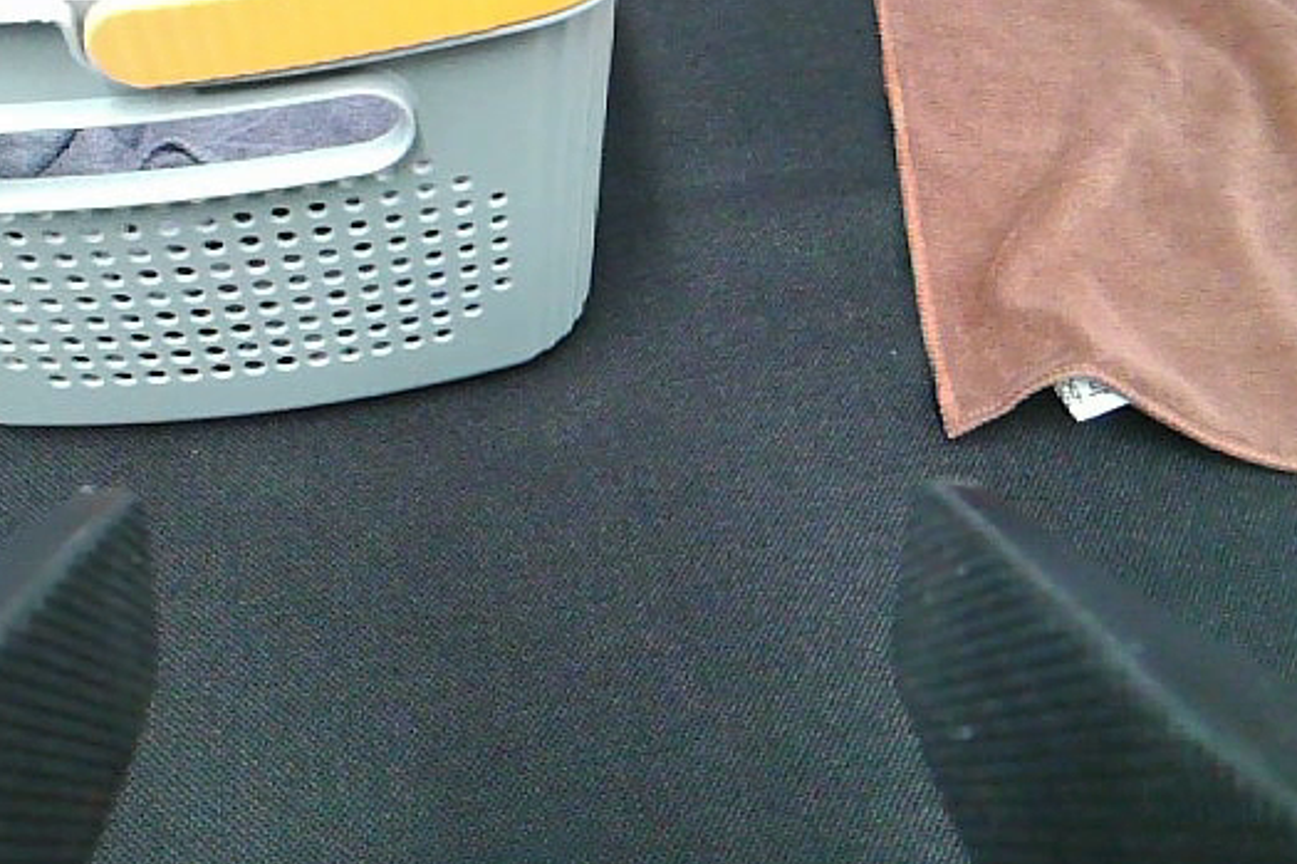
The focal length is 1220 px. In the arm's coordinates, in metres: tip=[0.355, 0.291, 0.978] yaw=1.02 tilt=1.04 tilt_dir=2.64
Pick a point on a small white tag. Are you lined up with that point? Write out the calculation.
Small white tag: at (1085, 394)
Spot straight below the gripper: below the picture
Offset right in the picture ≈ 0.178 m
Offset up in the picture ≈ 0.173 m
Picture right, in the arm's axes = (cos(yaw), sin(yaw)) = (cos(1.02), sin(1.02)) = (0.523, 0.852)
Picture up, in the arm's axes = (-sin(yaw), cos(yaw)) = (-0.852, 0.523)
Move = offset right × picture right + offset up × picture up = 0.178 × (0.523, 0.852) + 0.173 × (-0.852, 0.523) = (-0.054, 0.242) m
New position = tip + move = (0.355, 0.291) + (-0.054, 0.242) = (0.301, 0.533) m
Distance to move = √((-0.054)² + 0.242²) = 0.248 m
Lined up (within 0.02 m)? 0.248 ≥ 0.02, so no
